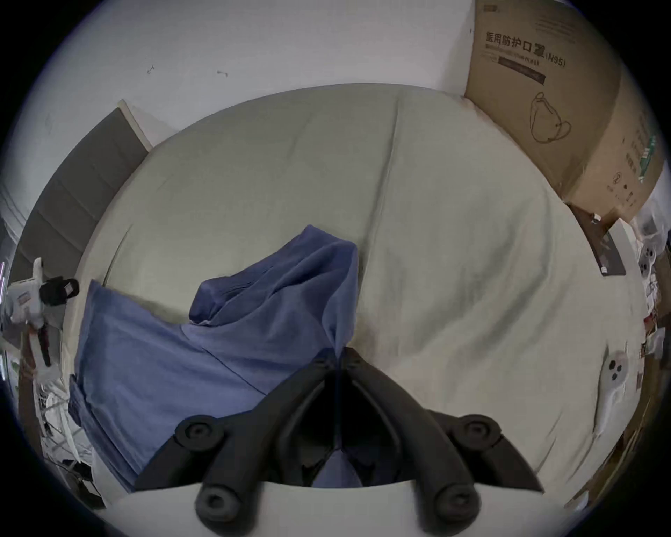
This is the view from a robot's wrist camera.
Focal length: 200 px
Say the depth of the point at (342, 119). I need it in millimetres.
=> 317
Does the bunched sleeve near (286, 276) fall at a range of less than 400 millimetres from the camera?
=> Yep
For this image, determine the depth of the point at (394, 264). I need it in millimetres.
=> 168
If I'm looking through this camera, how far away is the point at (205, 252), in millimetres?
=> 200
